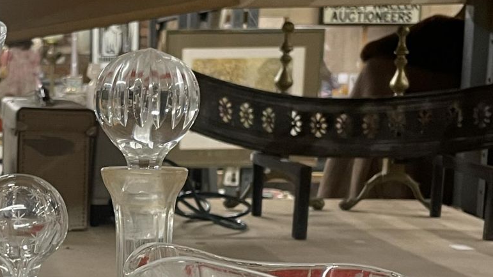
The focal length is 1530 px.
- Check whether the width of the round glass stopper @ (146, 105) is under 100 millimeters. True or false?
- True.
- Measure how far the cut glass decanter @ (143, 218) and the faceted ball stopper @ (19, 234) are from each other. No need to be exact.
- 103 millimeters.
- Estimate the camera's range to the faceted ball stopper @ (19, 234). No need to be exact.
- 930 millimeters.
